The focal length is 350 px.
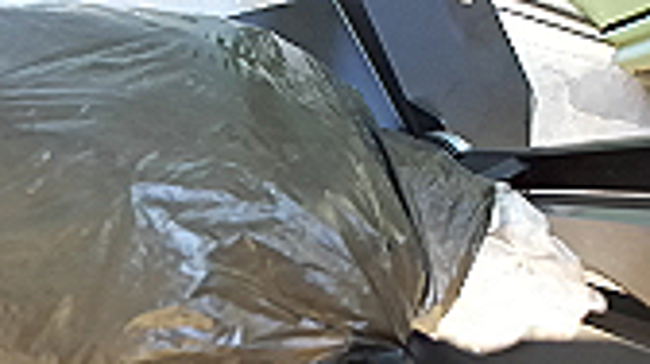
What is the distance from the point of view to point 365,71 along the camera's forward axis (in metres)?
0.519

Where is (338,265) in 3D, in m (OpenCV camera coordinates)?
(0.005, 0.029, 0.123)

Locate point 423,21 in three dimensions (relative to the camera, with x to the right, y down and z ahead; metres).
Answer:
(0.149, -0.242, 0.528)

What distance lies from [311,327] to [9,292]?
96 millimetres

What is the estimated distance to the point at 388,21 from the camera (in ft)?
1.683

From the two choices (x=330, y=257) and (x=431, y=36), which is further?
(x=431, y=36)

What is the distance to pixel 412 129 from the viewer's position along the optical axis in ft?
1.665

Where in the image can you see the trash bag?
[245, 183]

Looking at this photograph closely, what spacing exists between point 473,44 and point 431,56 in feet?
0.277

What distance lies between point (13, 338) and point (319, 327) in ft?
0.312

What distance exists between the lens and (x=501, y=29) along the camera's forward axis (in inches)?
22.65

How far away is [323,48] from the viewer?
0.512 metres

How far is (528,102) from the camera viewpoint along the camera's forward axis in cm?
58.4

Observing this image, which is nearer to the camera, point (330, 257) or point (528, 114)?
point (330, 257)

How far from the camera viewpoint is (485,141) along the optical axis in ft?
1.799

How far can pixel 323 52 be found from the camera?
19.99 inches

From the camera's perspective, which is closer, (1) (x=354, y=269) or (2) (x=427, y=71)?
(1) (x=354, y=269)
